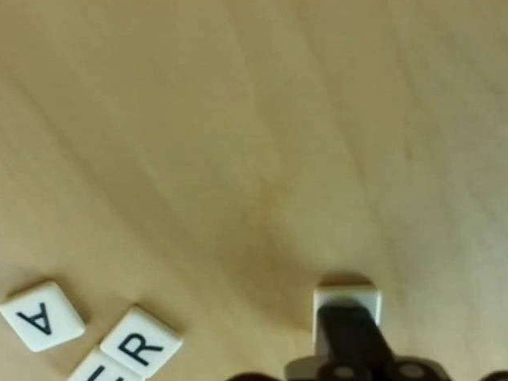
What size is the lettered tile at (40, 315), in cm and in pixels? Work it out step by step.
Physical span ≈ 1.9 cm
Edge pixels: (24, 291), (60, 343)
Apparent span = √((60 - 24)² + (343 - 291)²) = 63 px
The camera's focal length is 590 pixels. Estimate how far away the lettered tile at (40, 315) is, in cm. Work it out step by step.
Distance = focal length · physical span / apparent span = 590 · 1.9 / 63 = 17.8 cm
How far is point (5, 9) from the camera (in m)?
0.135
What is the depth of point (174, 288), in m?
0.171
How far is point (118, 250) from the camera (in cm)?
16.6
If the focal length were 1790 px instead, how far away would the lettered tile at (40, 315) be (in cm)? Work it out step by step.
Distance = focal length · physical span / apparent span = 1790 · 1.9 / 63 = 54.0 cm
